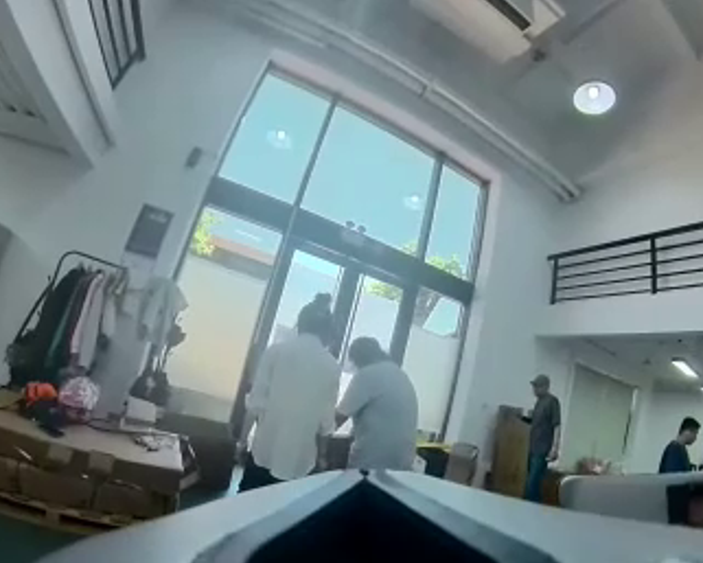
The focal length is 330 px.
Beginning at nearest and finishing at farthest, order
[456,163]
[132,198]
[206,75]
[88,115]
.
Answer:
[88,115] < [132,198] < [206,75] < [456,163]

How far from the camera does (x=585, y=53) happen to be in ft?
10.92

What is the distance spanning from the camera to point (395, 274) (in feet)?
12.26

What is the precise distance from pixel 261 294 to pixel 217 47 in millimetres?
2705

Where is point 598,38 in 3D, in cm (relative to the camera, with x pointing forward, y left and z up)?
(308.6, -304.4, 312.3)

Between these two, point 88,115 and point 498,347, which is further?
point 498,347

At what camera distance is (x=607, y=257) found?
3.63 meters

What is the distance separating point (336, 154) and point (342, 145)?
0.15 m

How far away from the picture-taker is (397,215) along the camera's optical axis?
3927mm

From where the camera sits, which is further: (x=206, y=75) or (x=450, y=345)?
(x=450, y=345)

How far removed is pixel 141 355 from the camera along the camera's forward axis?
2.29 m

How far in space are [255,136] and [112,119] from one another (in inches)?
56.45

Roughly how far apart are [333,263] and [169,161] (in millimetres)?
1896

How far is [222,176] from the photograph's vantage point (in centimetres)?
317.2

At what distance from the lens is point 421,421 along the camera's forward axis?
142.34 inches

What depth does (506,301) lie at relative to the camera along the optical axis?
400.3 centimetres

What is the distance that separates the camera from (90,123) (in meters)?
2.12

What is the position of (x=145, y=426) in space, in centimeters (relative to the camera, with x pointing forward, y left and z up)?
(177.8, 130.3, -88.8)

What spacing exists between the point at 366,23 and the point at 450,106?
1.46 m

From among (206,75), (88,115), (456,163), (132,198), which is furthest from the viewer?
(456,163)

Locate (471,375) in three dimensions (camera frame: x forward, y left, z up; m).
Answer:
(3.628, -1.407, -1.090)

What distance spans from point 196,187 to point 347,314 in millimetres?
1933

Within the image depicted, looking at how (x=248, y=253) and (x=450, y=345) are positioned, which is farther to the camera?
(x=450, y=345)
